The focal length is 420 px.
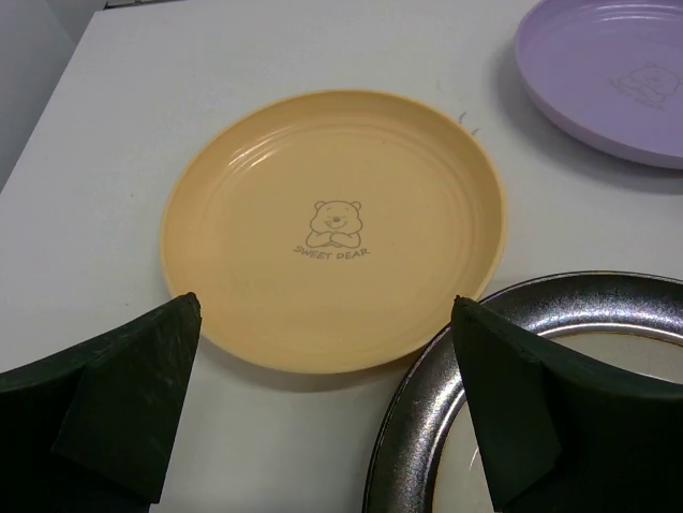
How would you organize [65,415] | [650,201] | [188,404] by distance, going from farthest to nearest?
[650,201], [188,404], [65,415]

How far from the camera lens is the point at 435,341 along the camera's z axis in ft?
0.617

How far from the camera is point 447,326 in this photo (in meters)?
0.192

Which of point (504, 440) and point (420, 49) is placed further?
point (420, 49)

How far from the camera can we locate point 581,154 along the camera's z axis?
10.73 inches

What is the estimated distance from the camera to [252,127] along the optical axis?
0.953 ft

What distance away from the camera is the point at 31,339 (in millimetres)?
247

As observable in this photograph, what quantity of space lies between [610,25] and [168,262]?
37.5 cm

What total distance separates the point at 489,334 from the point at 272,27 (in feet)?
1.269

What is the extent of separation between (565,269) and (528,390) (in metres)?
0.166

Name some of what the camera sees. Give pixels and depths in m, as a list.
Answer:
- lavender plate [610,74]: 0.302 m
- yellow-orange plate [332,229]: 0.260 m

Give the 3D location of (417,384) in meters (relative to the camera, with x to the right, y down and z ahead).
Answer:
(0.033, 0.055, 0.179)

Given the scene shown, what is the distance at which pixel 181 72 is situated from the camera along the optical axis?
0.375 meters

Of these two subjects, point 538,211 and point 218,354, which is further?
point 538,211

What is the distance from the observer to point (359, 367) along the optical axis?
19.1 cm

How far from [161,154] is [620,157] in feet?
1.032

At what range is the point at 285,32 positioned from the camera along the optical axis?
1.279 feet

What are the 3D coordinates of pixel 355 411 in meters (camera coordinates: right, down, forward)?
(0.007, 0.076, 0.205)
